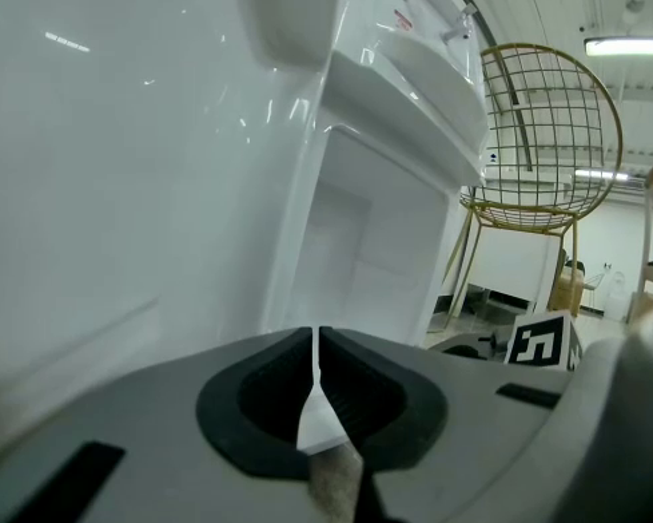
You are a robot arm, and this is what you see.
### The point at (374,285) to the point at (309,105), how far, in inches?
About 13.3 inches apart.

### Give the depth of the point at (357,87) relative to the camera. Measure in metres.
The depth is 0.132 metres.

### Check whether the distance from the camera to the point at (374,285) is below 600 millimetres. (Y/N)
Y

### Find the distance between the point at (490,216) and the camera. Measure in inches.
About 20.3 inches.

